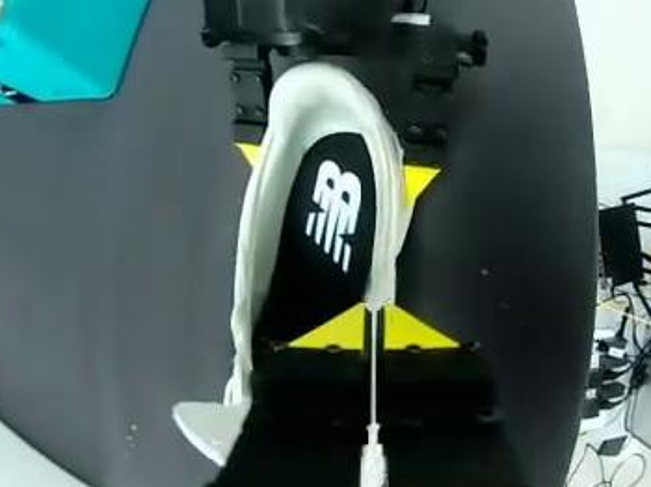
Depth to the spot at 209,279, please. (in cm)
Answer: about 28.2 cm
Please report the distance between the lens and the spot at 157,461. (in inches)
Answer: about 11.3 in
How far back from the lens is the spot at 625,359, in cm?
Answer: about 73.3 cm
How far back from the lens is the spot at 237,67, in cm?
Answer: about 19.6 cm
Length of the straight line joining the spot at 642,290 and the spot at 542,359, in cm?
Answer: about 81.7 cm
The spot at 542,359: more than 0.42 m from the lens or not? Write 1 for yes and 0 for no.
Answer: 0
